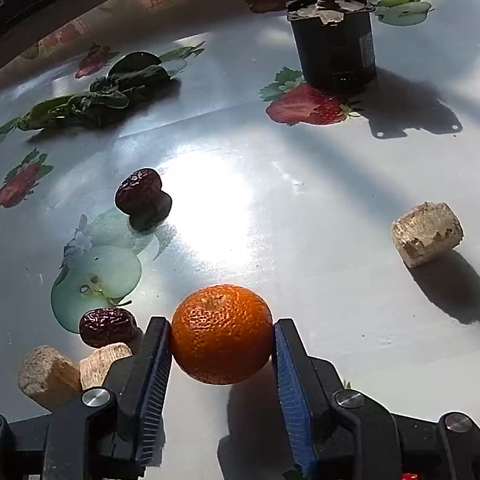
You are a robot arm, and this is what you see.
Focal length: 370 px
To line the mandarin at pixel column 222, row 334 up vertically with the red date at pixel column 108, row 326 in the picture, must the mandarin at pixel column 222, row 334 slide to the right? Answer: No
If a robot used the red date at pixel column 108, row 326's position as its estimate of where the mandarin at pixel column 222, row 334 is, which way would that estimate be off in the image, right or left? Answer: Left
